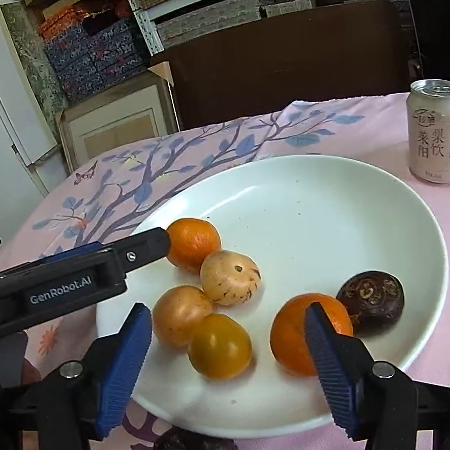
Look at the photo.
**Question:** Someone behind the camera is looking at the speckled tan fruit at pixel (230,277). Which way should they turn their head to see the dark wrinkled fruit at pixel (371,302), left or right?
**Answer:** right

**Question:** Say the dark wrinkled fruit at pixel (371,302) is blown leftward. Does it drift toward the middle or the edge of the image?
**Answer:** the middle

